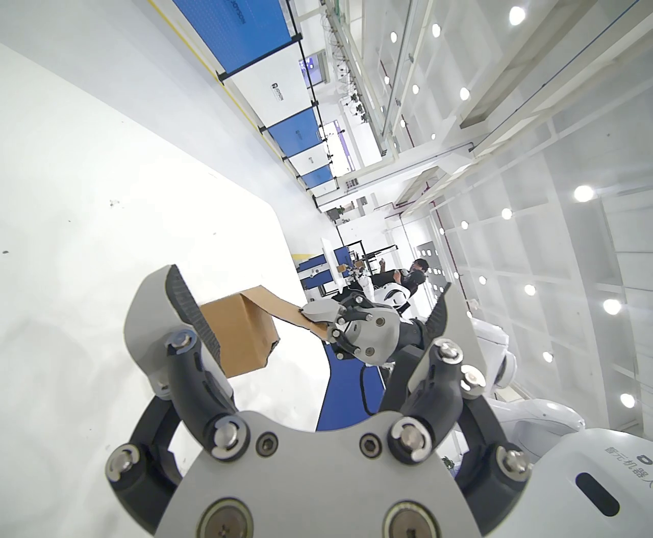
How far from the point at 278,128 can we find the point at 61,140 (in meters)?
4.834

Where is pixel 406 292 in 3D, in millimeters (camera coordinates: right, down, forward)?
(926, 178, 2553)

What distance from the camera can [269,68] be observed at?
3072mm

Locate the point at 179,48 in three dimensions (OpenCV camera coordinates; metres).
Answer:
(-1.302, -2.138, 2.121)

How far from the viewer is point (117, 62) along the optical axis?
50.33 inches

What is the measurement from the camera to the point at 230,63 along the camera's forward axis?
2.825 metres

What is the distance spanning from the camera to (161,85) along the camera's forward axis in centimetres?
167.9

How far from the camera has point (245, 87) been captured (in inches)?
128.42

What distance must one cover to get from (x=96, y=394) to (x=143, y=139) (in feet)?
1.022

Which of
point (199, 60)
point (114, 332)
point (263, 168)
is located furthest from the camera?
point (263, 168)

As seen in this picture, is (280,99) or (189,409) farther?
(280,99)

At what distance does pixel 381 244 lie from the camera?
278.31 inches

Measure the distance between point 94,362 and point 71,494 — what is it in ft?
0.282

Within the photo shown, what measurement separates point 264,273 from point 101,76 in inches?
61.04

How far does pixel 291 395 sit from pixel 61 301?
1.328 feet

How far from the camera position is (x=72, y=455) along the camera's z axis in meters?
0.140

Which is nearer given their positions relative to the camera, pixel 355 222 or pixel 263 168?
pixel 263 168

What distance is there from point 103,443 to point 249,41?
3780 mm

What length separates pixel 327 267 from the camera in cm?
252.7

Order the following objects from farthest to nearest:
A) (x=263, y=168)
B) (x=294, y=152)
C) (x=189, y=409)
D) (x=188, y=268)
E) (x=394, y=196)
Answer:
(x=394, y=196)
(x=294, y=152)
(x=263, y=168)
(x=188, y=268)
(x=189, y=409)

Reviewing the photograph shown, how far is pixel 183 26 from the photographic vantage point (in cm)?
228.6

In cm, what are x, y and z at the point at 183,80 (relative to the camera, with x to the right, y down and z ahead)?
(-118.7, -172.5, 203.6)

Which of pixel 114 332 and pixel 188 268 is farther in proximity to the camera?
pixel 188 268
